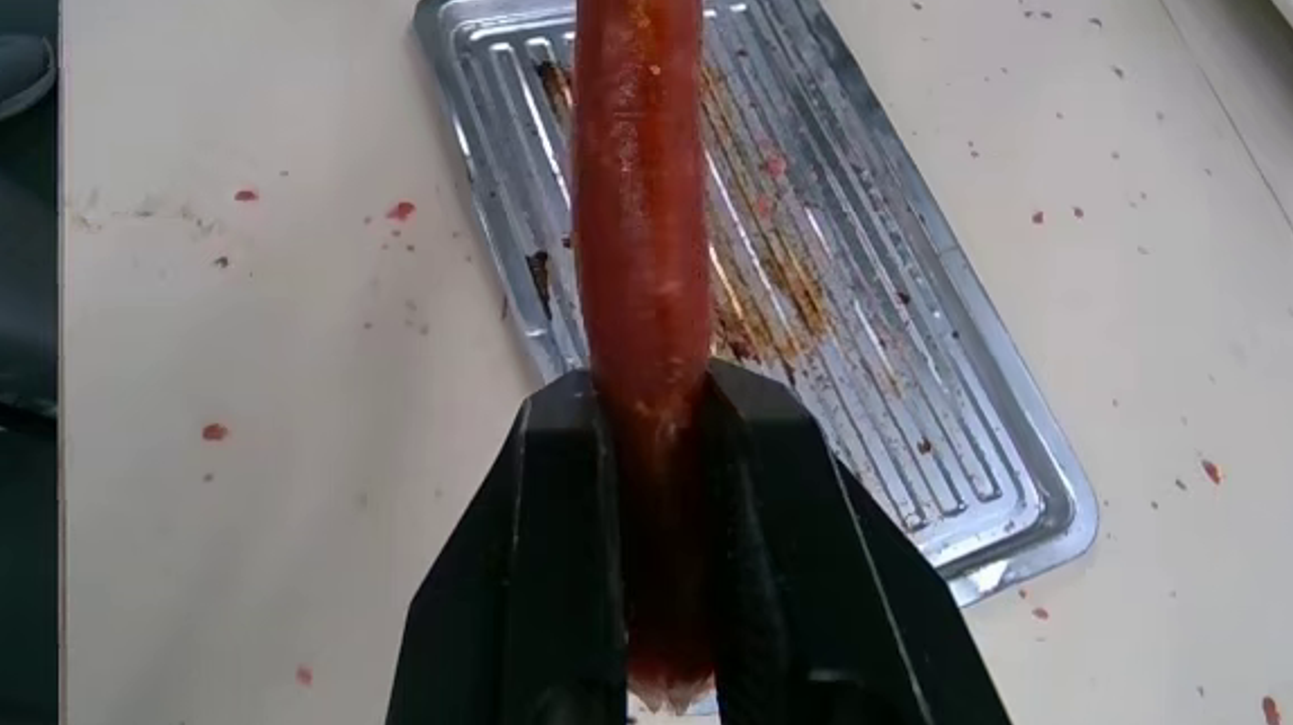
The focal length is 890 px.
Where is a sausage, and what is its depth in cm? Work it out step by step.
Location: (643, 246)
Opposite edges: (582, 311), (708, 307)
Size in the image = √((708 - 582)² + (311 - 307)²) = 126 px
True size ≈ 1.3 cm
Depth = focal length × true size / size in the image = 890 × 1.3 / 126 = 9.2 cm
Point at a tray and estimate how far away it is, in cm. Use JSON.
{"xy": [852, 298], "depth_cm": 26.8}
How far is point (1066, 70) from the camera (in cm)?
33.1
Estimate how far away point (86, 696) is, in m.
0.199
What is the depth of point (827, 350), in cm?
26.1
